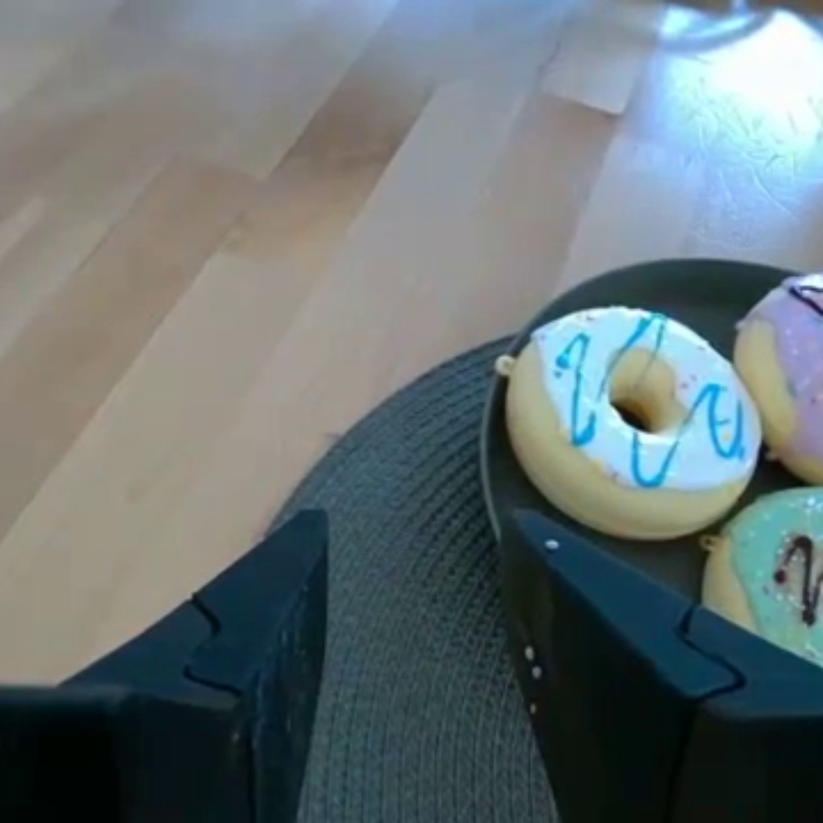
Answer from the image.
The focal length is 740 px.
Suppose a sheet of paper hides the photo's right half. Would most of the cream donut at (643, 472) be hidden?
yes
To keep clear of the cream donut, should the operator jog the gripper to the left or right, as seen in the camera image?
left
